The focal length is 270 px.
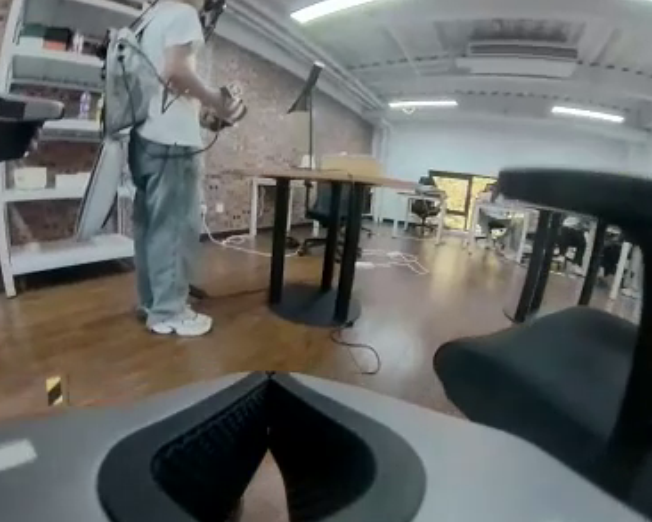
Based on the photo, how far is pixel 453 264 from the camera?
2.975m

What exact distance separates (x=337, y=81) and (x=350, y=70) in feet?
1.051

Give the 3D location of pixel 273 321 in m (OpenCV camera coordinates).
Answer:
(-0.251, 0.298, 1.277)

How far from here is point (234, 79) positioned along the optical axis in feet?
8.654

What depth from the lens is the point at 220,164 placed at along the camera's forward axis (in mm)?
2741

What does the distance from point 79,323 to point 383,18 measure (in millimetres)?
3992

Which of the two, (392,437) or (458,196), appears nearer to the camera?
(392,437)

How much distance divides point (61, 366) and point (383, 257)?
2.759 meters

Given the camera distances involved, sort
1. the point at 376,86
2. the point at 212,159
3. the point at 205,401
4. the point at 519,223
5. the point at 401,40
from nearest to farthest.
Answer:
the point at 205,401
the point at 212,159
the point at 401,40
the point at 519,223
the point at 376,86

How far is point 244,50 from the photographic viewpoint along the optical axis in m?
2.668

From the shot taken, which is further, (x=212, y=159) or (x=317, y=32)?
(x=317, y=32)

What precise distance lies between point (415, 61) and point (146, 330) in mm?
4830

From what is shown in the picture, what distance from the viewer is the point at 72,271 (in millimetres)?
1385

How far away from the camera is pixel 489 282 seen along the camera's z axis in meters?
2.410

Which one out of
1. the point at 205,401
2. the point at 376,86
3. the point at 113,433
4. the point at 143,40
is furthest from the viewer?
the point at 376,86

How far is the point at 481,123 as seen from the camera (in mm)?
4259

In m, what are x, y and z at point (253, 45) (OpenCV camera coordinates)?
(-0.817, -2.763, 2.767)

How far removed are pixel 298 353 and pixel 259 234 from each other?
8.572 feet

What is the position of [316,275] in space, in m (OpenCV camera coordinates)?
(-0.075, 0.112, 2.114)

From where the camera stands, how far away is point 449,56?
333.3 centimetres

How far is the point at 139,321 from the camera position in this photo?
1.038m

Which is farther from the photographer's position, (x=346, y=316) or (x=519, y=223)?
(x=519, y=223)

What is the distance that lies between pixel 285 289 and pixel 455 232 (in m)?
4.322
